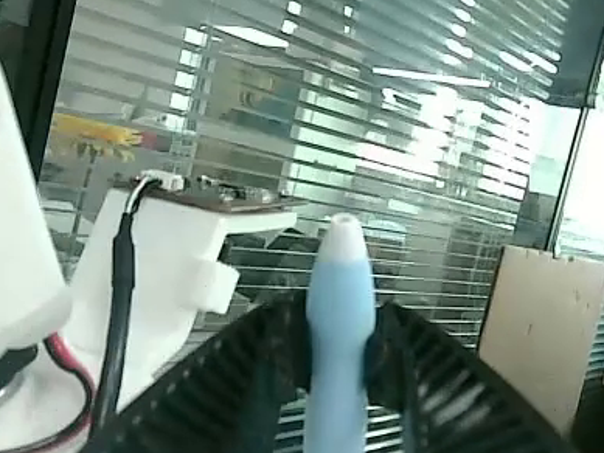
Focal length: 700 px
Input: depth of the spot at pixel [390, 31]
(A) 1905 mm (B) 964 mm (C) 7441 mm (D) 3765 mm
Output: B
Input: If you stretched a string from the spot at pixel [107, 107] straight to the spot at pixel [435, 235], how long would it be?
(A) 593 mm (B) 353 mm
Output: A
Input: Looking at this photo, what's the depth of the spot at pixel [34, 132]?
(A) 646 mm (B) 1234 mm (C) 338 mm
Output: A
